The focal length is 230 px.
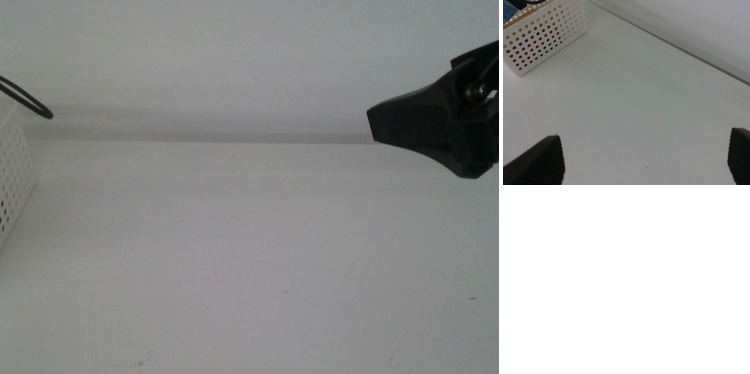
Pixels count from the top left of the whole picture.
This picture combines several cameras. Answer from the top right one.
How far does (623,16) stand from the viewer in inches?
29.92

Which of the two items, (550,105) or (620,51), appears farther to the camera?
(620,51)

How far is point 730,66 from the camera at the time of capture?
595mm

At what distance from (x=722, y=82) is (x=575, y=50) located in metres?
0.384

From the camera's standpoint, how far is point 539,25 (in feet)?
1.827

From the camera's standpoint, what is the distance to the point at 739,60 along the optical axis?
564 millimetres

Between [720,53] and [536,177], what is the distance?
0.582m

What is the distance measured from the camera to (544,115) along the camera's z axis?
522 mm

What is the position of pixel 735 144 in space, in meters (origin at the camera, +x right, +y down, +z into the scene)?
(0.052, 0.025, 0.109)

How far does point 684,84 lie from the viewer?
55.6 cm

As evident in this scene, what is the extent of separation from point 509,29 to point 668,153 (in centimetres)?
42.1

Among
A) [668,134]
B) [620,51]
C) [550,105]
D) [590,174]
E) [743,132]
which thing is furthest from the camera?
[620,51]

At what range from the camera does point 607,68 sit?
1.921ft

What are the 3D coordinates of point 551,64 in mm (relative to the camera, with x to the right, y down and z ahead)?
(-191, -73, 604)

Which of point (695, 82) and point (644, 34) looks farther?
point (644, 34)

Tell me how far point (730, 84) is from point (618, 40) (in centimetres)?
31.1

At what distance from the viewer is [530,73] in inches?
23.29
